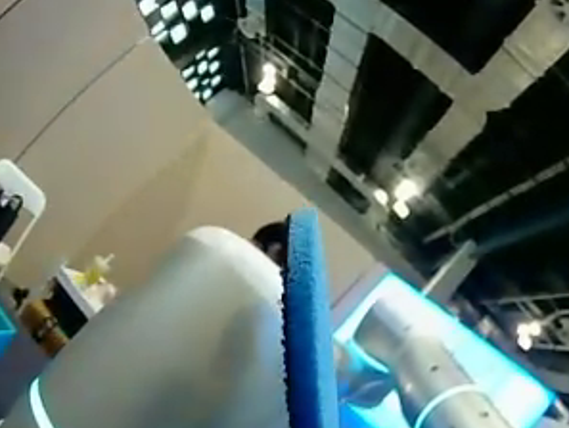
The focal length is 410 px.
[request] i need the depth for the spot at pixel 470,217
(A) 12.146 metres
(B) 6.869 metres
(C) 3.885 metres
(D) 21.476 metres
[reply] B
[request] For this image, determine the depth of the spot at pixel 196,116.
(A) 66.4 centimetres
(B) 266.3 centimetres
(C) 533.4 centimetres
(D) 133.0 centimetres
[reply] B
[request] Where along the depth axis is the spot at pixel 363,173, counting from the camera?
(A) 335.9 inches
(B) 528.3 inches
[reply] A
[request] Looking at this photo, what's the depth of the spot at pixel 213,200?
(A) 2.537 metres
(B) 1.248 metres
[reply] A
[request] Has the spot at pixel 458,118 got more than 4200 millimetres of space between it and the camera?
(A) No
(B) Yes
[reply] B
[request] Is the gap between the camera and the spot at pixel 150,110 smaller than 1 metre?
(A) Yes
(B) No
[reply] B
